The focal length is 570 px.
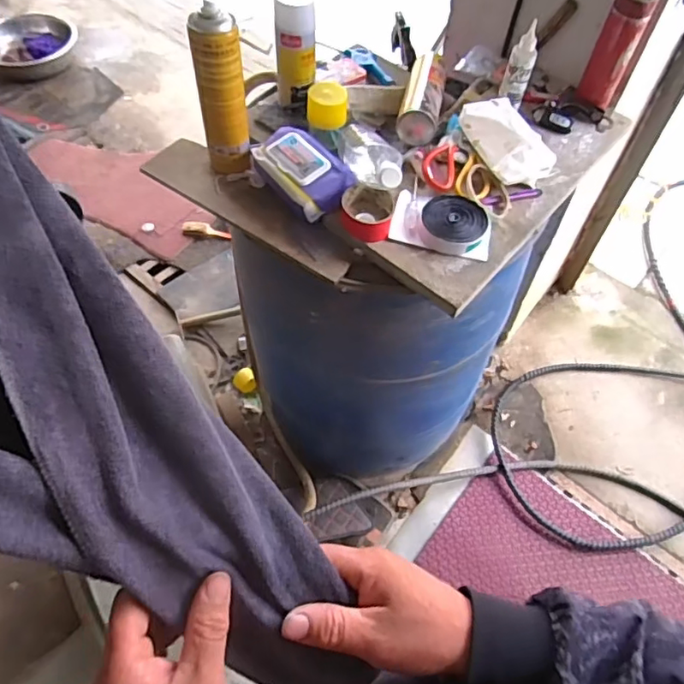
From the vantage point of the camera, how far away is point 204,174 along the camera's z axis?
917mm

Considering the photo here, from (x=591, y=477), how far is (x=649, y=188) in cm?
118.8

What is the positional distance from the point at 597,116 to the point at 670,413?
3.704 ft

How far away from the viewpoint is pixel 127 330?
1.238 ft

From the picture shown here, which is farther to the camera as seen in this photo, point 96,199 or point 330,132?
point 96,199

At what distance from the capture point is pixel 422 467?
162.1 centimetres

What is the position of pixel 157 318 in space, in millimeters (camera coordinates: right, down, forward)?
(-603, -82, 1927)

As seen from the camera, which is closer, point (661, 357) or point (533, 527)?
point (533, 527)

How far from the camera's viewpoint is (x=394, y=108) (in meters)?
0.96

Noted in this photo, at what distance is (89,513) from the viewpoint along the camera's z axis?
1.178 ft

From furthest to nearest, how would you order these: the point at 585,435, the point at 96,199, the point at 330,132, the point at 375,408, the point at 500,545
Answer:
1. the point at 96,199
2. the point at 585,435
3. the point at 500,545
4. the point at 375,408
5. the point at 330,132

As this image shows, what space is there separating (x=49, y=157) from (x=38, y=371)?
87.44 inches

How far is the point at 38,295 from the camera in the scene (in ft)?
1.16

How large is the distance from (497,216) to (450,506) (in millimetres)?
994

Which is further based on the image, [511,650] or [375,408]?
[375,408]

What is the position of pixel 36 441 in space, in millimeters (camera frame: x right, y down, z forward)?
(-176, 56, 351)

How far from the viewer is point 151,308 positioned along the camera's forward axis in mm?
1930

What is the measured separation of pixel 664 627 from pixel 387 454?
109.1cm

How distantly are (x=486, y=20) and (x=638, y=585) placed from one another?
1.43 metres

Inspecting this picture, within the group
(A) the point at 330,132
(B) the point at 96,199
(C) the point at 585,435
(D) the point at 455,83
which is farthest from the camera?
(B) the point at 96,199

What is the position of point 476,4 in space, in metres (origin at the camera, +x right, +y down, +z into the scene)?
(0.265, -0.663, 1.046)

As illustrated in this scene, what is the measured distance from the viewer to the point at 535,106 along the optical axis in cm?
98.2

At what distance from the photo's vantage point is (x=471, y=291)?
787 millimetres
